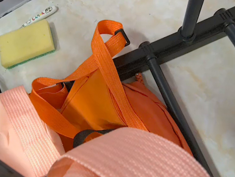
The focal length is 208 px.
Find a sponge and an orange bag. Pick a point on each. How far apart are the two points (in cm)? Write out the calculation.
Sponge: at (24, 43), depth: about 44.9 cm
Orange bag: at (100, 102), depth: about 34.3 cm
Difference across the image: about 20.6 cm
Depth difference = 44.9 - 34.3 = 10.6 cm
Total distance = sqrt(difference across the image^2 + depth difference^2) = sqrt(20.6^2 + 10.6^2) = 23.2 cm
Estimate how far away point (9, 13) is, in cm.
50.5
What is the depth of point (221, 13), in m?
0.389
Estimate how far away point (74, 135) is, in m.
0.342
